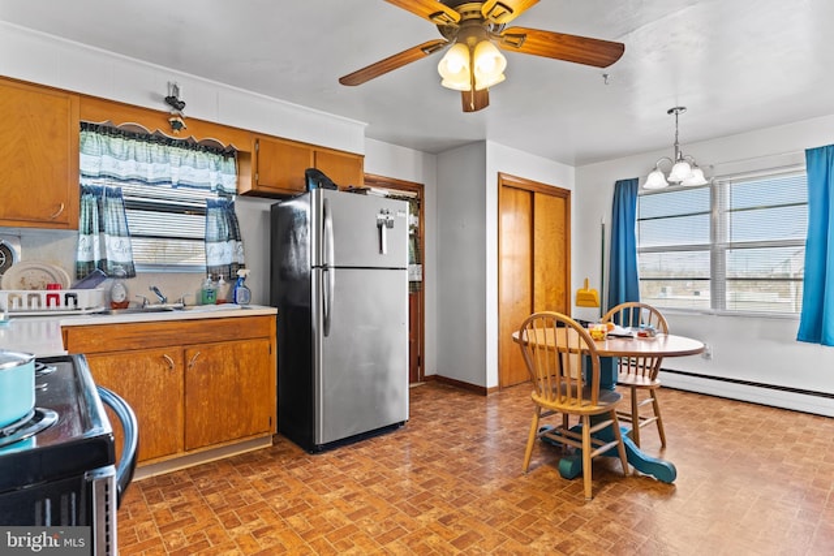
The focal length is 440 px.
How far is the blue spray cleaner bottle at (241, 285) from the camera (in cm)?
325.9
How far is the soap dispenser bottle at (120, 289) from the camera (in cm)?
278.5
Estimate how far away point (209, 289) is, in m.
3.178
